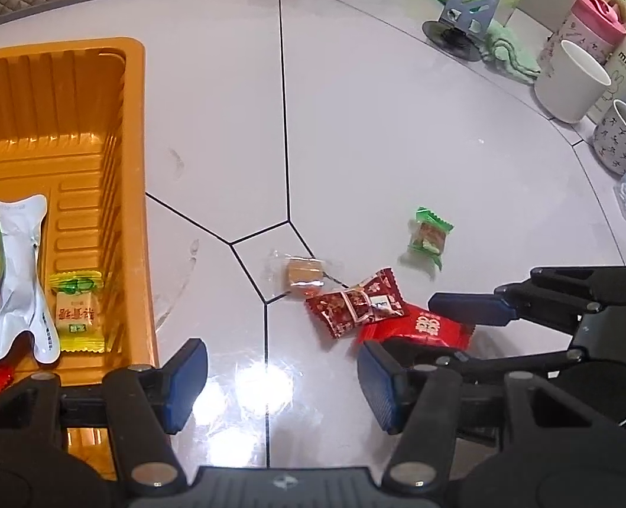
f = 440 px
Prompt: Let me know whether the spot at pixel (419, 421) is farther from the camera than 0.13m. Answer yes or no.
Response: no

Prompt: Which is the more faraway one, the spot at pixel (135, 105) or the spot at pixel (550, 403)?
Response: the spot at pixel (135, 105)

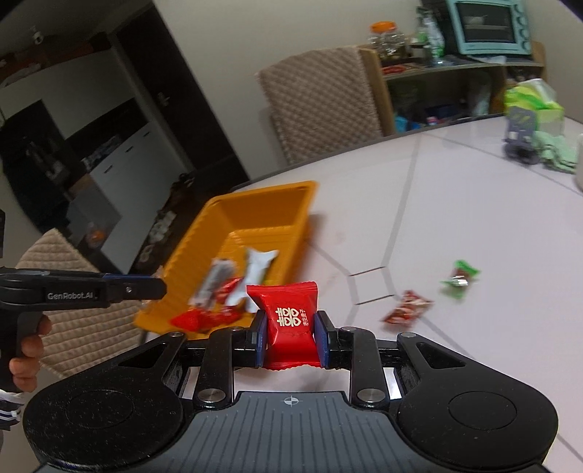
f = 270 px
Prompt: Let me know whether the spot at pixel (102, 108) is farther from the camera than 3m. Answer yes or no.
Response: no

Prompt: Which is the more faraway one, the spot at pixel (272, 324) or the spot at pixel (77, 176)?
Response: the spot at pixel (77, 176)

